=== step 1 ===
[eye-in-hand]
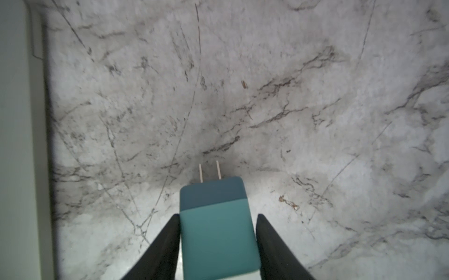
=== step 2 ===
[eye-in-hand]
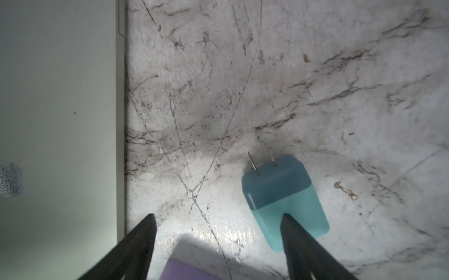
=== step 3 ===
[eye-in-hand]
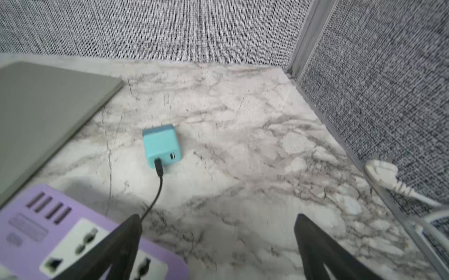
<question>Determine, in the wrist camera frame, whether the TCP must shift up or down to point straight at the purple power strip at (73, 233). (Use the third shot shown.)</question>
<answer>down</answer>
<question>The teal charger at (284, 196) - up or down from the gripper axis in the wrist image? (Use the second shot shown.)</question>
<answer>up</answer>
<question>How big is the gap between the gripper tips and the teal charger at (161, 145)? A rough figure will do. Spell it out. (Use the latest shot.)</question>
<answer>twelve centimetres</answer>
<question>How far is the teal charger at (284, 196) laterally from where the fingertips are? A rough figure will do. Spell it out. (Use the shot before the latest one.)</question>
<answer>right by four centimetres</answer>
